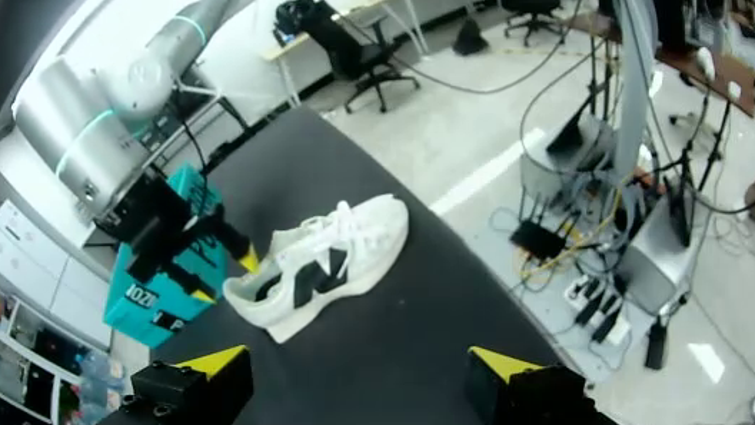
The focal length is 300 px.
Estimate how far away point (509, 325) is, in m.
0.313
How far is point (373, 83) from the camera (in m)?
2.254
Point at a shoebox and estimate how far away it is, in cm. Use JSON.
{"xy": [153, 311], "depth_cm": 51.1}
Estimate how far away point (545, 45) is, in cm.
196.3
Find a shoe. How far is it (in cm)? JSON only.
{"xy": [325, 261], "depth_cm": 39.1}
